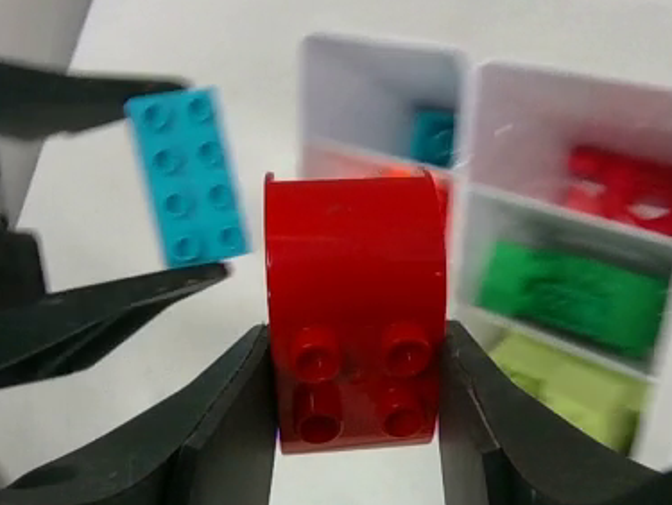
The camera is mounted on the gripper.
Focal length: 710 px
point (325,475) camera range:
17.9 inches.
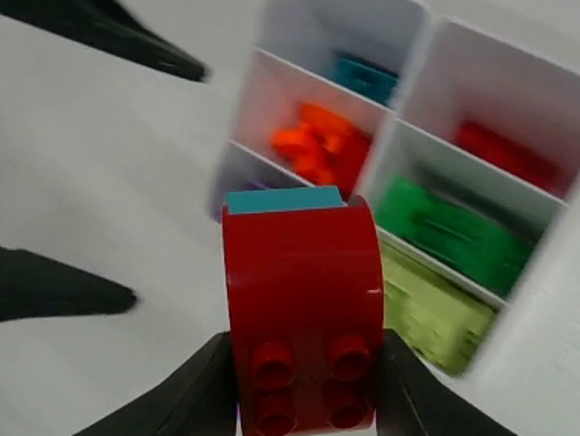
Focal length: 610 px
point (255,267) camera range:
4.9 inches.
